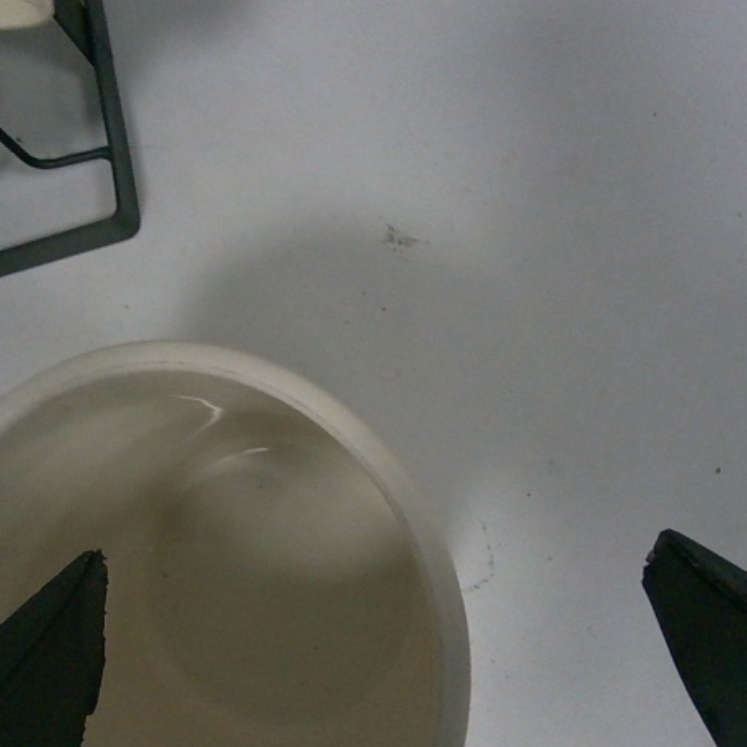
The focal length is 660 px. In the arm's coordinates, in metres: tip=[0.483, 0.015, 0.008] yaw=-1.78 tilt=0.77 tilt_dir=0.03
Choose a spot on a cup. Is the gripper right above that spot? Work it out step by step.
Cup: at (288, 626)
Going straight down, the gripper lands at: (390, 555)
Error right in the picture ≈ -0.028 m
Error up in the picture ≈ -0.019 m
Picture right, in the arm's axes = (cos(yaw), sin(yaw)) = (cos(-1.78), sin(-1.78)) = (-0.208, -0.978)
Picture up, in the arm's axes = (-sin(yaw), cos(yaw)) = (0.978, -0.208)
Move = error right * picture right + error up * picture up = -0.028 * (-0.208, -0.978) + (-0.019) * (0.978, -0.208) = (-0.013, 0.031) m
New position = tip + move = (0.483, 0.015) + (-0.013, 0.031) = (0.470, 0.046) m
Length of the move = sqrt((-0.013)^2 + 0.031^2) = 0.034 m
Lined up (within 0.02 m)? 0.034 >= 0.02, so no
